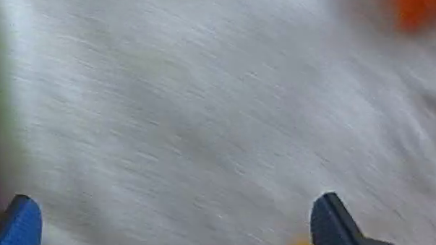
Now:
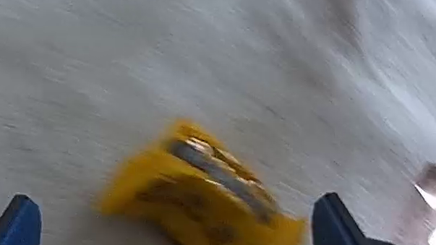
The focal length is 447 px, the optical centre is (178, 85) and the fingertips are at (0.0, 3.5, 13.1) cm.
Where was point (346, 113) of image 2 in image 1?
out of view
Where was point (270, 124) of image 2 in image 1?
[394, 223]
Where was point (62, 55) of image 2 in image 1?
[245, 152]
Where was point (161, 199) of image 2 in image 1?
out of view
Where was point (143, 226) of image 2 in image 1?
out of view
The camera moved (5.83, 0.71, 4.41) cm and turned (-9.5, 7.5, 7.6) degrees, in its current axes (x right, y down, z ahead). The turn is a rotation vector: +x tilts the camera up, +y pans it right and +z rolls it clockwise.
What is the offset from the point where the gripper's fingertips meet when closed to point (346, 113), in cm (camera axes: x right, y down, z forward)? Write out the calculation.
Match in image 1: out of view, so can't triangulate
Depth by eye ≈ 22.5 cm
Right of the camera ≈ 8.9 cm
Down from the camera ≈ 1.4 cm
From the fingertips = (right, down, depth) − fingertips = (8.9, 1.4, 22.5) − (0.0, 3.5, 13.1) = (8.9, -2.1, 9.4) cm
Would the fingertips close on that exact spot? no
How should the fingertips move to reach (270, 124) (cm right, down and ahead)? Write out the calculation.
Match in image 1: (394, 223)
Lens distortion: too large to triangulate
Depth by eye ≈ 21.0 cm
Right of the camera = (x − centre x) × depth ÷ focal length = (270 − 178) × 21.0 ÷ 447 = 4.3 cm
Down from the camera = (y − centre y) × depth ÷ focal length = (124 − 85) × 21.0 ÷ 447 = 1.8 cm
From the fingertips = (right, down, depth) − fingertips = (4.3, 1.8, 21.0) − (0.0, 3.5, 13.1) = (4.3, -1.7, 7.9) cm
Would the fingertips close on that exact spot? no
